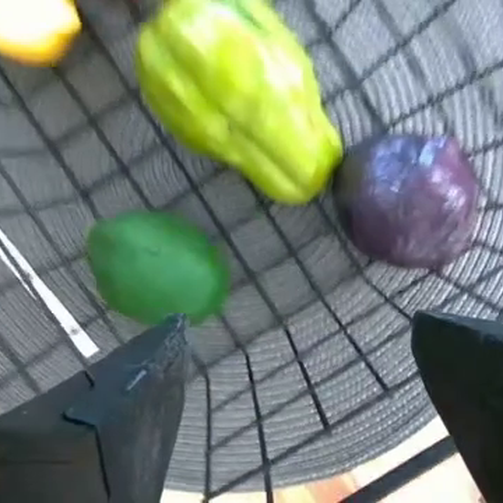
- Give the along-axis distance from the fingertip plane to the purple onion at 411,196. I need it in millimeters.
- 95 millimeters
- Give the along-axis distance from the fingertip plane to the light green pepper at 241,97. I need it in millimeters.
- 100 millimeters
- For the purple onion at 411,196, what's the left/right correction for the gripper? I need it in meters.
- Right: 0.054 meters
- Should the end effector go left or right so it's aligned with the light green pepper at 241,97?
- Left
